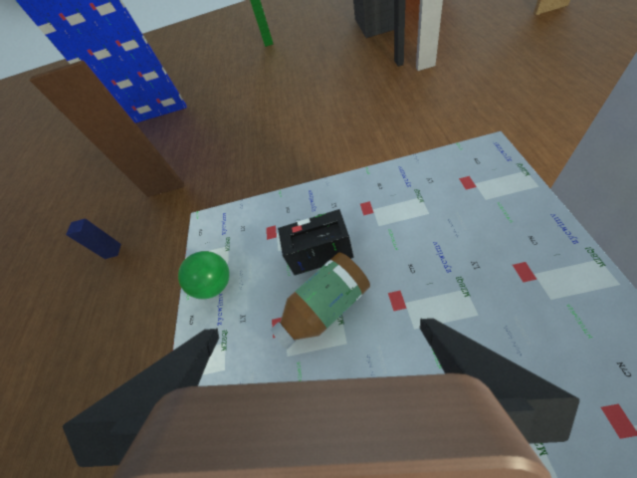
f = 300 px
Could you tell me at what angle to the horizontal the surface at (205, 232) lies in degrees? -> 0 deg
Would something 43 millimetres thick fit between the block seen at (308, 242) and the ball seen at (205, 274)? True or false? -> true
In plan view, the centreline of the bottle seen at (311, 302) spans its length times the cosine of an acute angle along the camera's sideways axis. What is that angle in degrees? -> 41 deg
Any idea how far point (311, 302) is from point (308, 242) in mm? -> 86 millimetres
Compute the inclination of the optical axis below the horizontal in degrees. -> 54 deg
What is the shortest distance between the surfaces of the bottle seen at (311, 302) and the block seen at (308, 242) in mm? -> 9 millimetres
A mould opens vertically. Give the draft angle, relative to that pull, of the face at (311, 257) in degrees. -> 0 deg
